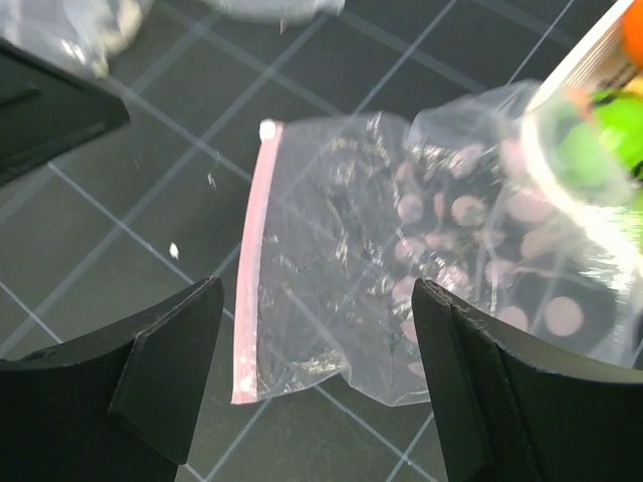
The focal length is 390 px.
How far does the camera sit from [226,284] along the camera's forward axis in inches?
13.63

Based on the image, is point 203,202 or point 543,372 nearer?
point 543,372

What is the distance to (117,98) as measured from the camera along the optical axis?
0.164 metres

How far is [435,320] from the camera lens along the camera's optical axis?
120mm

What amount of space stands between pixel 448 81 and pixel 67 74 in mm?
353

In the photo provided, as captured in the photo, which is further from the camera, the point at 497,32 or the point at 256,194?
the point at 497,32

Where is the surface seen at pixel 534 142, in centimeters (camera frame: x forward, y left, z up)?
(27.8, -15.1, 7.0)

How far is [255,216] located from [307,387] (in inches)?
5.61

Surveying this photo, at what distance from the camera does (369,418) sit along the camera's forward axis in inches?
12.10

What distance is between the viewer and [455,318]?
0.102 metres

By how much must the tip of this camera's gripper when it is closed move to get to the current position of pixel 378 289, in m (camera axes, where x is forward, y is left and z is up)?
(0.189, -0.050, -0.024)

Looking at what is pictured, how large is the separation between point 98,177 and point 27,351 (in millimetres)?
169

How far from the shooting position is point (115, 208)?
37.4 cm

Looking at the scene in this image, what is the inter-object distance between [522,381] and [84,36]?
476 millimetres

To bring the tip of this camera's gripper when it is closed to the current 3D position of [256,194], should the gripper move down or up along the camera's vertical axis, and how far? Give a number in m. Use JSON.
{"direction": "up", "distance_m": 0.057}

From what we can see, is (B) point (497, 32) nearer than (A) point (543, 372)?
No

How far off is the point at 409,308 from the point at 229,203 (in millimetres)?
189

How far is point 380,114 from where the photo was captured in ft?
1.285

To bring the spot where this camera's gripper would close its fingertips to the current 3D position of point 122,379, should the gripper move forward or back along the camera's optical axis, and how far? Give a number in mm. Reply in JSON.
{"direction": "back", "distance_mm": 73}

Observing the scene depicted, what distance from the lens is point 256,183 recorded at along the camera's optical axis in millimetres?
342

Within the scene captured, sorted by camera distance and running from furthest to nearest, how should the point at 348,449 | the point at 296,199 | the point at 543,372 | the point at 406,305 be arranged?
the point at 296,199 → the point at 406,305 → the point at 348,449 → the point at 543,372

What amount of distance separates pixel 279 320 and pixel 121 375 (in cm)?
26.2

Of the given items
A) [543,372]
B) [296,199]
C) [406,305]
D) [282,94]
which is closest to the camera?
[543,372]

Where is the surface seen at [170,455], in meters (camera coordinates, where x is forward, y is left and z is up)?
(0.101, 0.039, -0.056)

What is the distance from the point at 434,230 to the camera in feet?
1.156

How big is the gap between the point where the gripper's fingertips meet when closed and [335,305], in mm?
191

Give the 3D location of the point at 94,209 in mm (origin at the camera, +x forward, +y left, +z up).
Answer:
(374, 219, 30)
